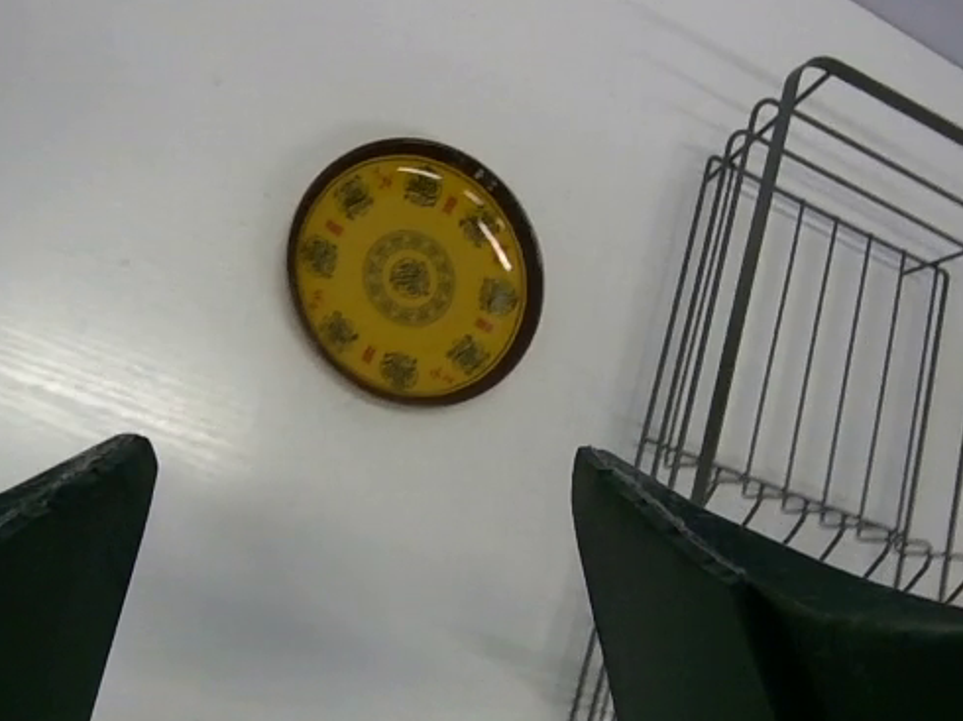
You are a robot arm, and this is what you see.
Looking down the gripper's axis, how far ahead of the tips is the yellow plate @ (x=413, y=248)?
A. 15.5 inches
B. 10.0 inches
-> B
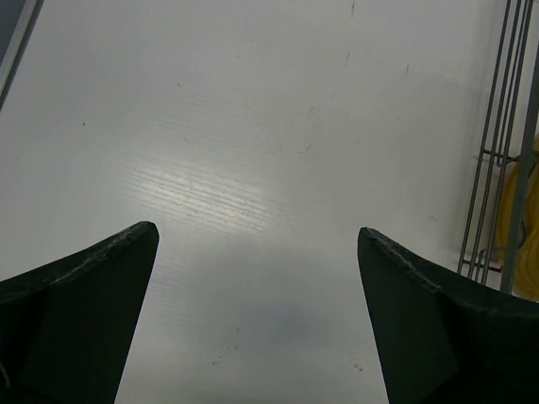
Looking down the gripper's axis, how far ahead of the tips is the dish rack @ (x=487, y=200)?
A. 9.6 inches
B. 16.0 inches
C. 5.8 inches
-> C
